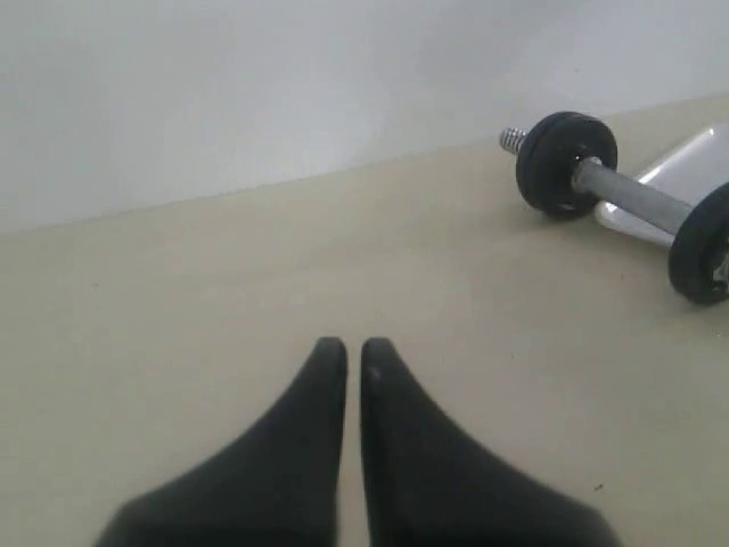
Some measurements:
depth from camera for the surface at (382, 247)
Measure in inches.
20.9 in from the camera.
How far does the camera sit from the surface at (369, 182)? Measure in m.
The surface at (369, 182) sits about 0.662 m away.
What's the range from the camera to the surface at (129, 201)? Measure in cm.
The depth is 67.5 cm.
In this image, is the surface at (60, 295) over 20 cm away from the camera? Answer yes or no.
Yes.
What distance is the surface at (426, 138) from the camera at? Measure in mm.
About 689 mm from the camera.
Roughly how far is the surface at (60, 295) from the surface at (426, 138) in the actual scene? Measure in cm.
43.5 cm
